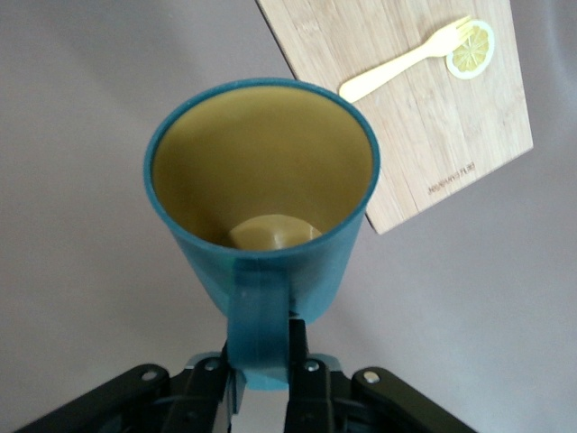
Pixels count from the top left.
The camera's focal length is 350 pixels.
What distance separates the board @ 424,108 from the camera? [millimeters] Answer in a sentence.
In camera coordinates, the board @ 424,108 has a depth of 411 millimeters.
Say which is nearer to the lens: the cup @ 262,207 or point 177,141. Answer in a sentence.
The cup @ 262,207 and point 177,141 differ in depth, and the closer of them is point 177,141.
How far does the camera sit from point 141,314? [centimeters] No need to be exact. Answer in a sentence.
Measured from the camera, point 141,314 is 49 centimeters away.
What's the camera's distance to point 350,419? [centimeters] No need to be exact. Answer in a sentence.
Point 350,419 appears at a camera distance of 11 centimeters.
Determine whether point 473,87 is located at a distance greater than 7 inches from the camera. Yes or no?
Yes
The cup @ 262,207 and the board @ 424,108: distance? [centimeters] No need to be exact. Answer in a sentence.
As the crow flies, the cup @ 262,207 to the board @ 424,108 is 31 centimeters.
